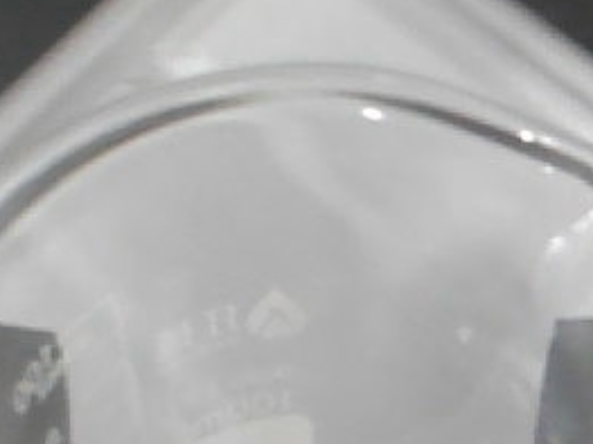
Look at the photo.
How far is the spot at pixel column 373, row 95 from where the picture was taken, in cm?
approx. 11.1 cm

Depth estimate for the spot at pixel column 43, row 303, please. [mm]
approx. 105 mm

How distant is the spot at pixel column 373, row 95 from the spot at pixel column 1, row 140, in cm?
approx. 12.8 cm

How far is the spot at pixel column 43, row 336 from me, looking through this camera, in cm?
approx. 10.6 cm

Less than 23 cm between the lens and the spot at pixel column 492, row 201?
yes

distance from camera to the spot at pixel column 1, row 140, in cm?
approx. 22.0 cm

